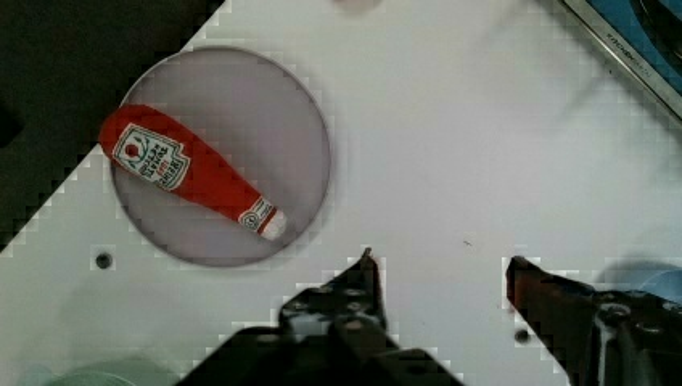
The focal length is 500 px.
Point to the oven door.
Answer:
(626,36)

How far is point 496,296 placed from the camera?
1.893 ft
